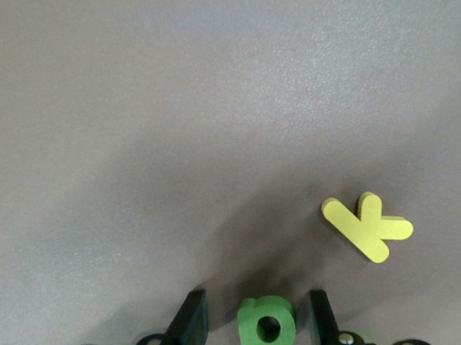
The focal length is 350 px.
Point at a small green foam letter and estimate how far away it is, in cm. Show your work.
Location: (266, 319)
Endpoints: (239, 339), (295, 332)
Size in the image = √((295 − 239)² + (339 − 332)²) = 56 px
True size ≈ 2.4 cm
Depth = focal length × true size / size in the image = 350 × 2.4 / 56 = 15.0 cm
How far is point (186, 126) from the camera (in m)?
0.14
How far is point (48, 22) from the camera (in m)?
0.14
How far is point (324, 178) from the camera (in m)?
0.15
